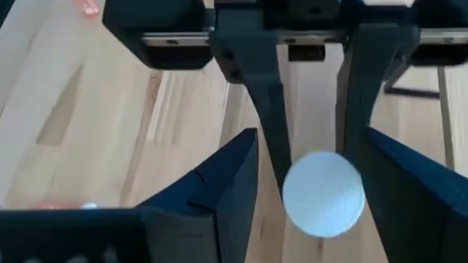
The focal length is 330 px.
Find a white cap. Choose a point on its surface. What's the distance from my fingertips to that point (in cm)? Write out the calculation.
Where the fingertips would meet: pixel (313, 141), depth ≈ 10.9 cm
White cap: pixel (323, 194), depth ≈ 10.1 cm
Ahead = object depth − fingertip depth = 10.1 − 10.9 = -0.8 cm
Right of the fingertips ≈ 0.2 cm
Down from the fingertips ≈ 1.5 cm
Straight-line distance = √(ahead² + right² + down²) = √((-0.8)² + 0.2² + 1.5²) = 1.7 cm
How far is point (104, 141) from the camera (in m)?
0.381
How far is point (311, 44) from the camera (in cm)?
16.6
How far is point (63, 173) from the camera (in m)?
0.364
